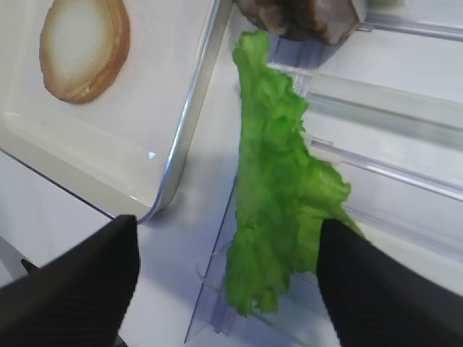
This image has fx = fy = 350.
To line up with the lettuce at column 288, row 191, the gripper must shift right.
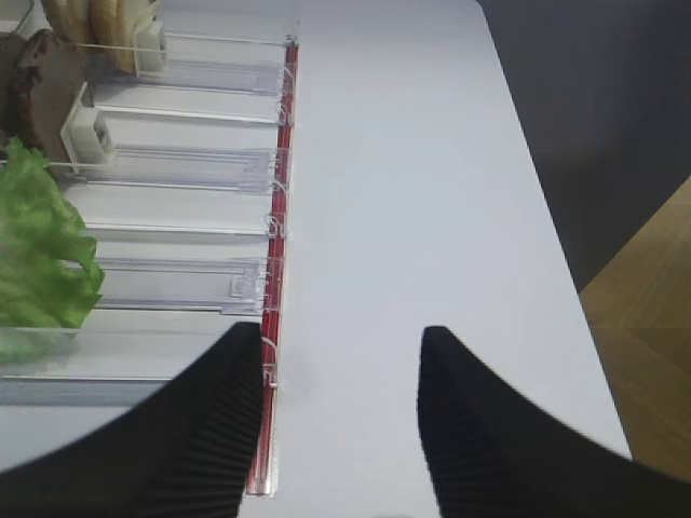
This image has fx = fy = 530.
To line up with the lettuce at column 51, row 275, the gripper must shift left.
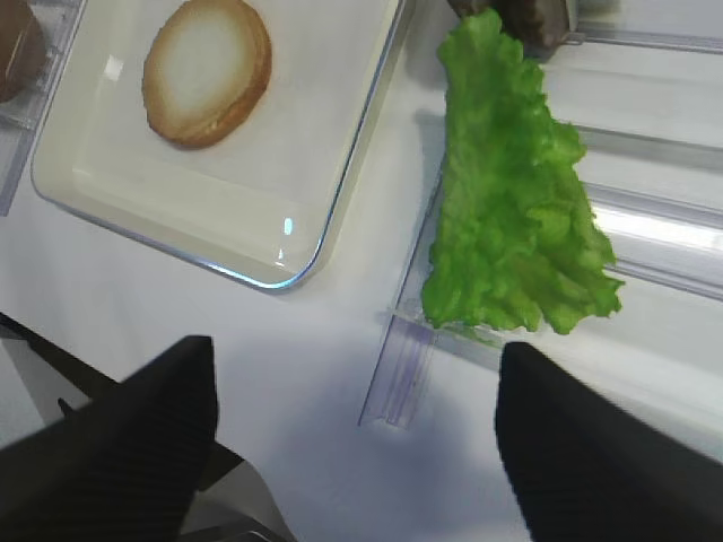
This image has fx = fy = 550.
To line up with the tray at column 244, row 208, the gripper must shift left.
